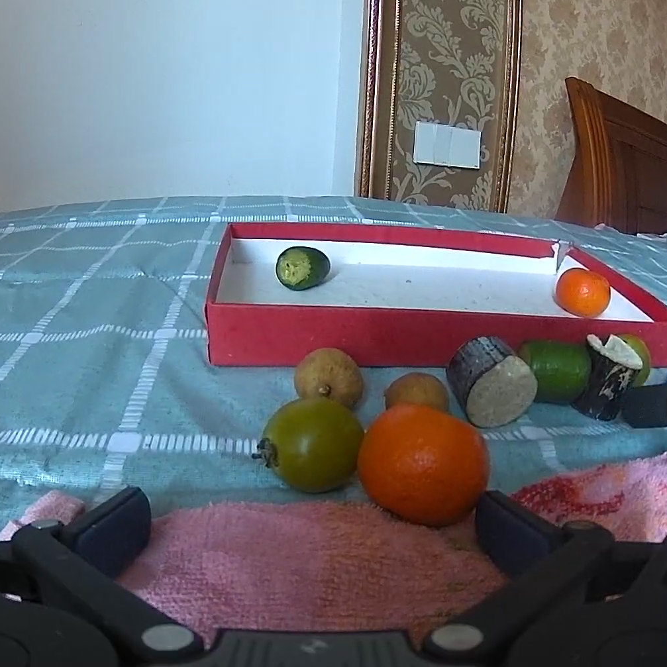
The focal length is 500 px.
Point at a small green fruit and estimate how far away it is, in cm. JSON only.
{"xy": [302, 267], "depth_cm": 33.4}
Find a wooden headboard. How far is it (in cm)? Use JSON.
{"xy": [632, 149], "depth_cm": 109.1}
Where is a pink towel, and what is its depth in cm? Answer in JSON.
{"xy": [327, 567], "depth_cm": 12.2}
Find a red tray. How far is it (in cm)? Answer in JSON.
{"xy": [393, 338], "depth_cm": 24.9}
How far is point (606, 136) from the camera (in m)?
1.027
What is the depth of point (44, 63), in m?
0.662
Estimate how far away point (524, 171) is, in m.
1.103
